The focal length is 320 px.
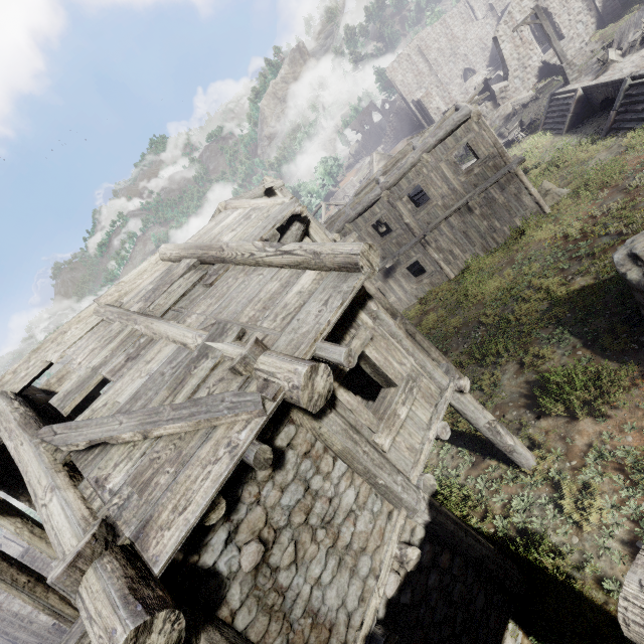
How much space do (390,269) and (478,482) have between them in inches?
431

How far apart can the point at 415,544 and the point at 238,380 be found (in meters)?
3.59

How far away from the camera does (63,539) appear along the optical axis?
3.24 m

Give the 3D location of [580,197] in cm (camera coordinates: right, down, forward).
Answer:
(1033, -497, 1289)

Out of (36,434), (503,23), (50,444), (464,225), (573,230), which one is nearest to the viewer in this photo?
(50,444)

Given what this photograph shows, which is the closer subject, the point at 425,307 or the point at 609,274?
the point at 609,274

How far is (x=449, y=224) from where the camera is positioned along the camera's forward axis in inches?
584

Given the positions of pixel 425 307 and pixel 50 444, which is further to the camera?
pixel 425 307

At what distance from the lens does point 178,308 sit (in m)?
6.26

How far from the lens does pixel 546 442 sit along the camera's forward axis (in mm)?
7188

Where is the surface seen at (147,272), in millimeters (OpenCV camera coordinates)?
(-4393, -1253, 8102)

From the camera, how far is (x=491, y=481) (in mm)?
7434

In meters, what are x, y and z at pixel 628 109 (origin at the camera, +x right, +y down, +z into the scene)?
(13.40, -9.30, 14.08)

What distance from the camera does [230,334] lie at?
473cm

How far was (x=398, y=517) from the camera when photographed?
183 inches

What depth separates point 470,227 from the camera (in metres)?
14.7

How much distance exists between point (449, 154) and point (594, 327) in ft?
29.2

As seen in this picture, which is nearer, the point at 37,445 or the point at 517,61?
the point at 37,445

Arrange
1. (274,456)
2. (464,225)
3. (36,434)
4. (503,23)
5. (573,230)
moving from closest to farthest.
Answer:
(274,456) → (36,434) → (573,230) → (464,225) → (503,23)

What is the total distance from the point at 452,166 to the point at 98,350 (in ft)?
47.0

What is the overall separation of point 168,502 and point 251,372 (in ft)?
5.21

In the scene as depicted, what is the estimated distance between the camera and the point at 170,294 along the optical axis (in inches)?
262

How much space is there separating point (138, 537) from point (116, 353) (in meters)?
3.68
